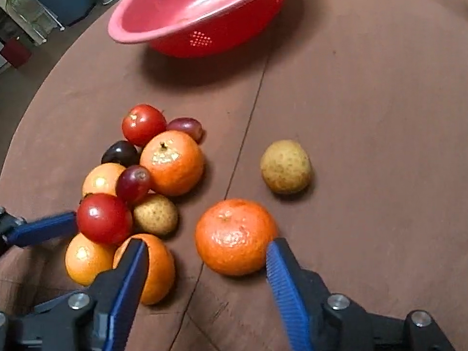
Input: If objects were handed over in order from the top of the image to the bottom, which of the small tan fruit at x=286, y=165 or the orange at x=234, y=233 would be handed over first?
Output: the small tan fruit
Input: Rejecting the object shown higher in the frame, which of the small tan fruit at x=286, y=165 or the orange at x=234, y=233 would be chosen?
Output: the orange
